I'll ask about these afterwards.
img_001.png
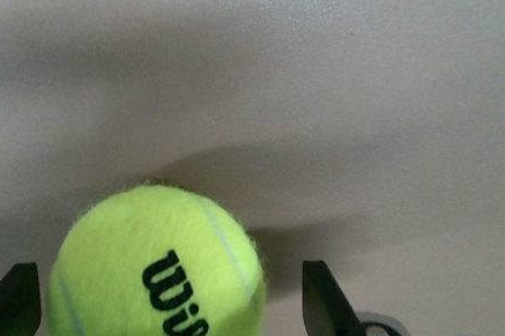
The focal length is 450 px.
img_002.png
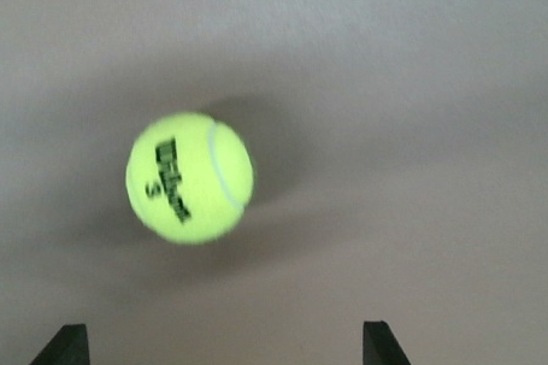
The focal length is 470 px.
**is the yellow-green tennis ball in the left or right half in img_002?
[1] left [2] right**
1

